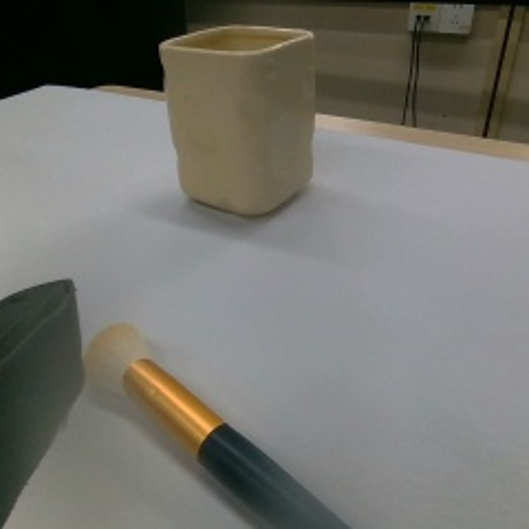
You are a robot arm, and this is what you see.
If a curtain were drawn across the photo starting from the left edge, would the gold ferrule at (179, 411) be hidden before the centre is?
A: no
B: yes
B: yes

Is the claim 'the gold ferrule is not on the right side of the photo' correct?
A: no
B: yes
B: yes

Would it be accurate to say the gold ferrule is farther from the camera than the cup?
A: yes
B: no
B: no

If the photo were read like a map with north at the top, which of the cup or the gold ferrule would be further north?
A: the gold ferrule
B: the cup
B: the cup

